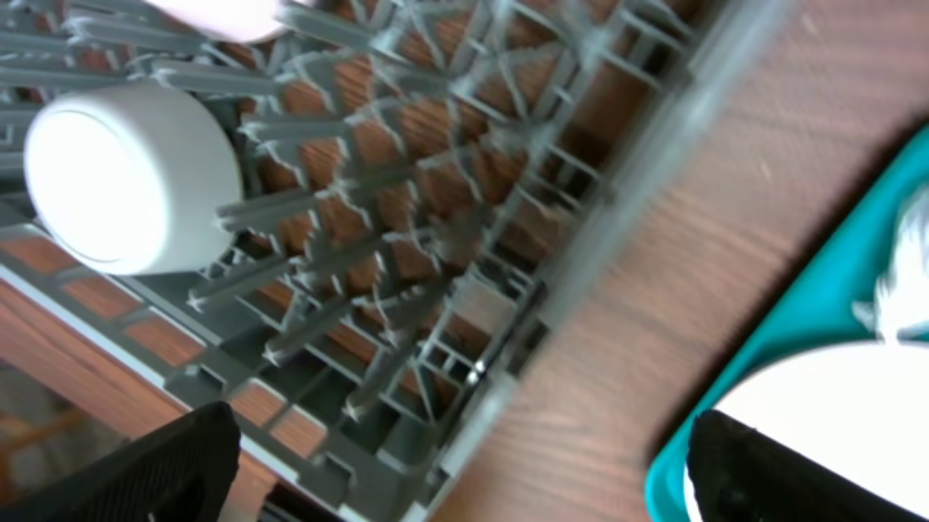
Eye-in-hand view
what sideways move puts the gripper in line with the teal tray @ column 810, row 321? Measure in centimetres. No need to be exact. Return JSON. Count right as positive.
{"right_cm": 19}
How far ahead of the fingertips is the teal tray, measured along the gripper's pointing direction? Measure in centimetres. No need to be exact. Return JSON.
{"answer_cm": 15}
